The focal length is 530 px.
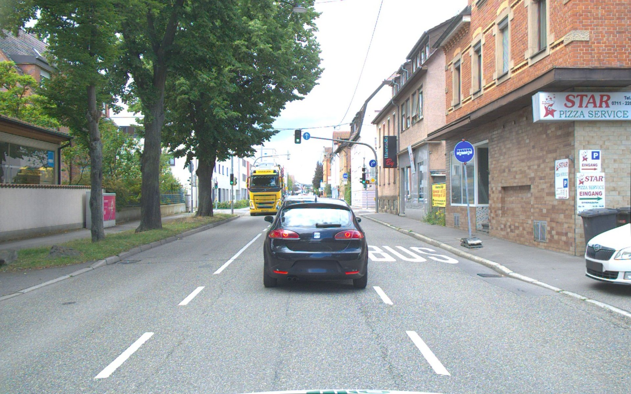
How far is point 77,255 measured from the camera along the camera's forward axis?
1260cm

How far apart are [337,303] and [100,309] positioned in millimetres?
3343

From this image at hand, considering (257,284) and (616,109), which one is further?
(616,109)

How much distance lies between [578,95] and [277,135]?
21824 millimetres

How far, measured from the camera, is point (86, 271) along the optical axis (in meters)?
11.5

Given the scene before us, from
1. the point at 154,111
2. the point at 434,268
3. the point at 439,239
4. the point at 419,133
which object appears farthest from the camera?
the point at 419,133

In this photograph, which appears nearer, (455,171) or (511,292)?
(511,292)

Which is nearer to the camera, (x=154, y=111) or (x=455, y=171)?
(x=154, y=111)

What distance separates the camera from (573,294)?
8387mm

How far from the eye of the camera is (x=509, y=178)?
15998mm

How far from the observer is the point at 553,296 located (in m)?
8.30

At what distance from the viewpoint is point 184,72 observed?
67.3 feet

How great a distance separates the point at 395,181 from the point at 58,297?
1178 inches

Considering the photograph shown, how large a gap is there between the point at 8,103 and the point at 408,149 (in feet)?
69.1

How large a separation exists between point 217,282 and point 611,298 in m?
6.34

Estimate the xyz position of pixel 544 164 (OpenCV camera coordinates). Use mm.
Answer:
(5819, -717, 13827)

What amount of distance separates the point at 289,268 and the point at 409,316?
2.11m

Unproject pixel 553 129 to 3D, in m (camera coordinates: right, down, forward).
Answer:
(5.84, -1.54, 13.29)

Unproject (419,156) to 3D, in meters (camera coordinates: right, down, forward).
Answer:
(5.37, -1.92, 28.89)

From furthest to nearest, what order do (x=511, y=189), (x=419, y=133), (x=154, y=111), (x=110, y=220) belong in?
1. (x=419, y=133)
2. (x=110, y=220)
3. (x=154, y=111)
4. (x=511, y=189)

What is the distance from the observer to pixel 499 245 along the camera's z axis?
588 inches

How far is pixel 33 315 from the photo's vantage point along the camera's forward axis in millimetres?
7224

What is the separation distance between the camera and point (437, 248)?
15.9 m
